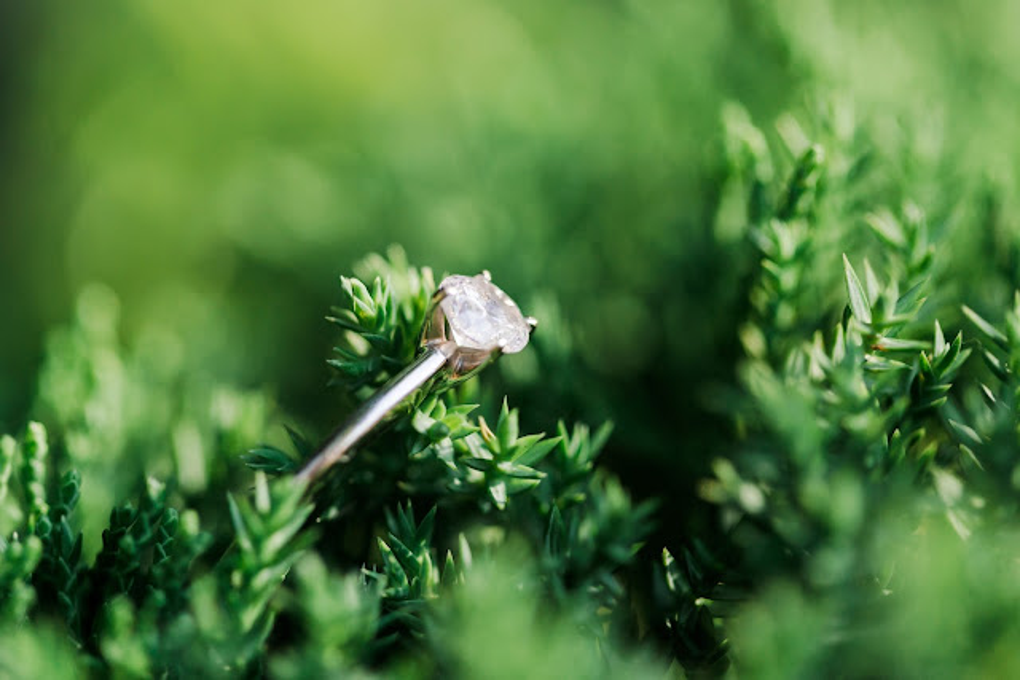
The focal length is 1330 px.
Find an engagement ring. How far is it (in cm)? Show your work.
Location: (439, 360)
Opposite edges: (298, 481), (509, 297)
Size in pixels = sqrt((509 - 298)**2 + (481 - 297)**2) = 280 px
Physical size ~ 1.7 cm
Depth = focal length * physical size / size in pixels = 1330 * 1.7 / 280 = 8.1 cm
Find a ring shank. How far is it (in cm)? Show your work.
Location: (375, 411)
Opposite edges: (297, 481), (443, 347)
Size in pixels = sqrt((443 - 297)**2 + (481 - 347)**2) = 198 px
Physical size ~ 1.2 cm
Depth = focal length * physical size / size in pixels = 1330 * 1.2 / 198 = 8.1 cm
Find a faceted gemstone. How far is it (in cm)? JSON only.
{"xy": [483, 314], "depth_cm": 8.3}
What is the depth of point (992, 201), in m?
0.096
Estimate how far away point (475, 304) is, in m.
0.083
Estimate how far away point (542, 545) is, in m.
0.083
